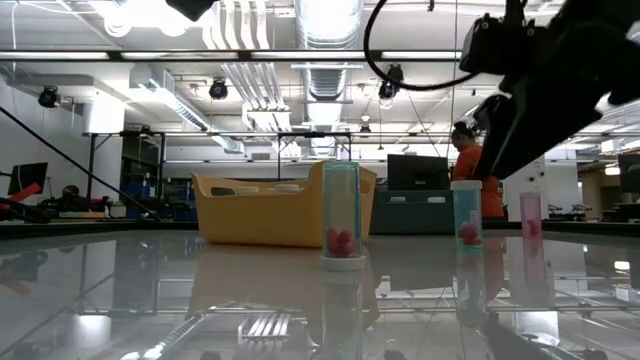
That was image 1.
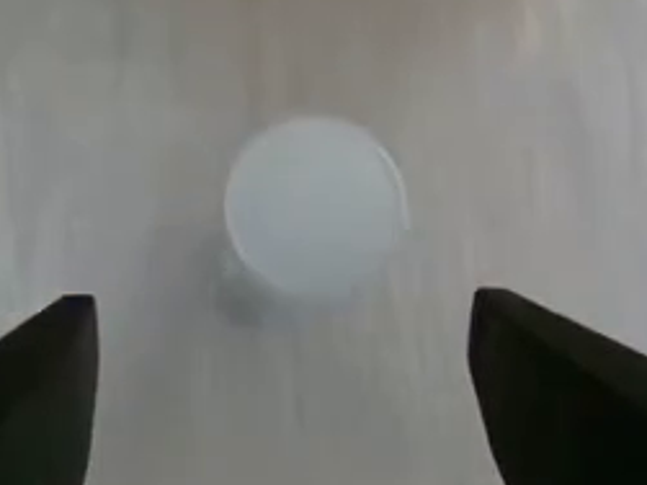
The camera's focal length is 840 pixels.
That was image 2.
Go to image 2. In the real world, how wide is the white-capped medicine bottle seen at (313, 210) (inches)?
1.0
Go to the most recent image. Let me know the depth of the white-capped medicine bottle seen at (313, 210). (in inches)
4.4
